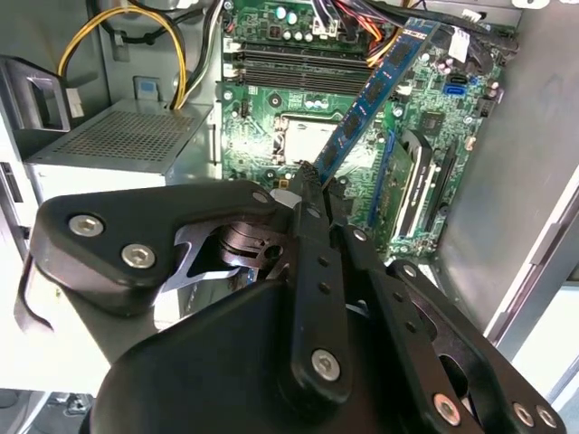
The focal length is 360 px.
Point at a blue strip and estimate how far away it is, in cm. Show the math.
Location: (417, 33)
Edges: (320, 173), (425, 20)
Size in pixels = sqrt((425 - 320)^2 + (173 - 20)^2) = 186 px
Actual size: about 7.4 cm
Depth = focal length * actual size / size in pixels = 360 * 7.4 / 186 = 14.3 cm
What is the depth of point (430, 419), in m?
0.062
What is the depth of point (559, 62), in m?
0.247
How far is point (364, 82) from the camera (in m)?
0.313
